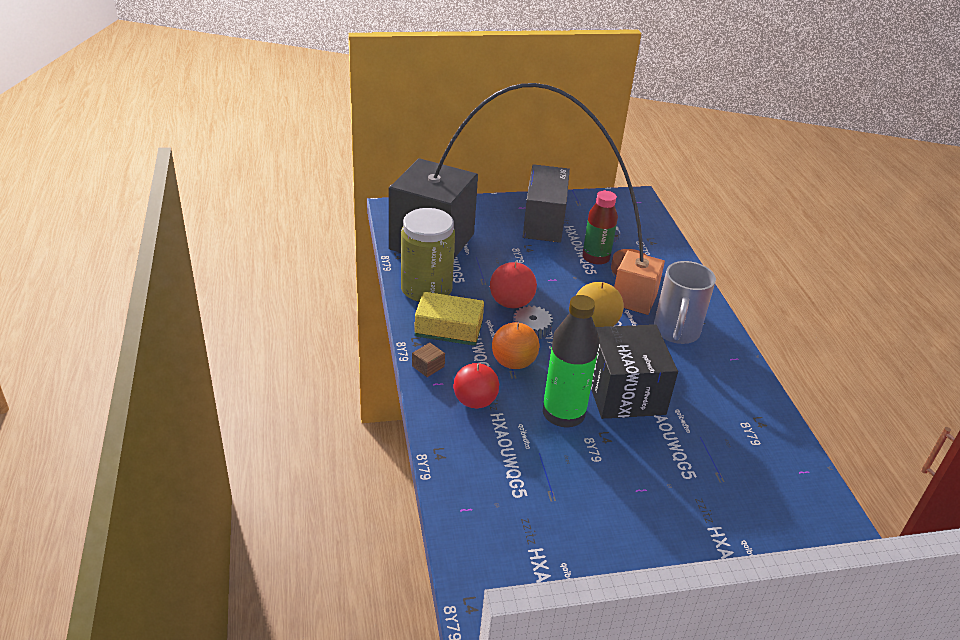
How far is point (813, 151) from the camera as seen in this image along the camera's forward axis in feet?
11.480

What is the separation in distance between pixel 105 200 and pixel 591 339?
7.633ft

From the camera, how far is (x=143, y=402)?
1069 mm

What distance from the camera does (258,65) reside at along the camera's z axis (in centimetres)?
380.9

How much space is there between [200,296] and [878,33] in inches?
106.83

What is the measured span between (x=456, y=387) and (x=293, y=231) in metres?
1.819

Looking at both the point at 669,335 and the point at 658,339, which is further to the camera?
the point at 669,335

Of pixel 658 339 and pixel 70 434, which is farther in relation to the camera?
pixel 70 434

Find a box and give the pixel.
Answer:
(632, 372)

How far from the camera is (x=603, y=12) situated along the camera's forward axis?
360.3 centimetres

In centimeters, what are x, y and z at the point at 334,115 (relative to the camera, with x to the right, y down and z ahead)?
(-57.4, -80.6, 348.6)

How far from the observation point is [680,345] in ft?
4.246

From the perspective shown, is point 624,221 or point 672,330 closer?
point 672,330

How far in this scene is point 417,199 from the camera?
1.357 m

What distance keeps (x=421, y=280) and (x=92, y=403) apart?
1271mm

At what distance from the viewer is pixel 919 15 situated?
131.93 inches

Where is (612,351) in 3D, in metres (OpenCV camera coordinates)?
(0.172, 0.041, 1.150)

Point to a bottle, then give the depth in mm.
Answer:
[600, 229], 1402 mm

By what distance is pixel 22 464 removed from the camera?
2025 millimetres
